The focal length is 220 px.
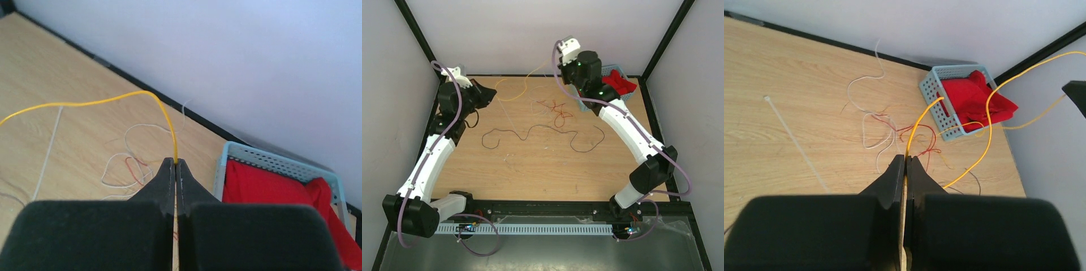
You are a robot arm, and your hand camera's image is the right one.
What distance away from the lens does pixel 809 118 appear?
1.447ft

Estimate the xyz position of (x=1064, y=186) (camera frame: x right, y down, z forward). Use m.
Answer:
(0.543, 0.173, 0.747)

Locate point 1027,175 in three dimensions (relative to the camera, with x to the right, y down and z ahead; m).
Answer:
(0.472, 0.152, 0.848)

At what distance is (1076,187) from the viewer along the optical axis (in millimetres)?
719

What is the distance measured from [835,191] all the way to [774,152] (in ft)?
0.418

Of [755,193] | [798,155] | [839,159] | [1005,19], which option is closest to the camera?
[755,193]

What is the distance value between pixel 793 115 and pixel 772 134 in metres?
0.056

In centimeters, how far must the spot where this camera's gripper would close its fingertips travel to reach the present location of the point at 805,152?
32.0

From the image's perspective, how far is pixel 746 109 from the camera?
383mm

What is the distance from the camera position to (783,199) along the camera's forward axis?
0.034m

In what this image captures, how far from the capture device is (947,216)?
3.2cm

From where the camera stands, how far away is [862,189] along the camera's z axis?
0.451 m

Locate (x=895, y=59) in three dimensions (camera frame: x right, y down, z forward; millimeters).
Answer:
(-29, -234, 677)

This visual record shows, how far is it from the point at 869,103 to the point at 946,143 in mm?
251

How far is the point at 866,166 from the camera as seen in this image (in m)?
0.474

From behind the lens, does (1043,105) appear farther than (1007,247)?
Yes

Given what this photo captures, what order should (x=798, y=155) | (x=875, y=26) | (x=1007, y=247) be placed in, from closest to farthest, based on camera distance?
(x=1007, y=247)
(x=798, y=155)
(x=875, y=26)

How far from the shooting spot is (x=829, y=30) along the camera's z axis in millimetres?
541

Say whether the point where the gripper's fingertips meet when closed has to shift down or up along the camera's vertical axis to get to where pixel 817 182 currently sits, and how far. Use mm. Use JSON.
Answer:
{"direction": "down", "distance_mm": 68}

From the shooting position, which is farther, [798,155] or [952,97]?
[952,97]

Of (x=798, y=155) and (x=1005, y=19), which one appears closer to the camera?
(x=798, y=155)

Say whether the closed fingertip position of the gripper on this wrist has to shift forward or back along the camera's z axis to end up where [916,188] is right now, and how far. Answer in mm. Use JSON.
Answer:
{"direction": "back", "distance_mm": 63}

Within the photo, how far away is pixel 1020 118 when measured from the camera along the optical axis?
874mm

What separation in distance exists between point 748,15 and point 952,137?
21.64 inches

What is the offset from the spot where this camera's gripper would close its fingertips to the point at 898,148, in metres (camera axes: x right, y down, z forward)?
(-0.009, 0.013, 0.391)

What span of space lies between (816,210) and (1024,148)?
37.67 inches
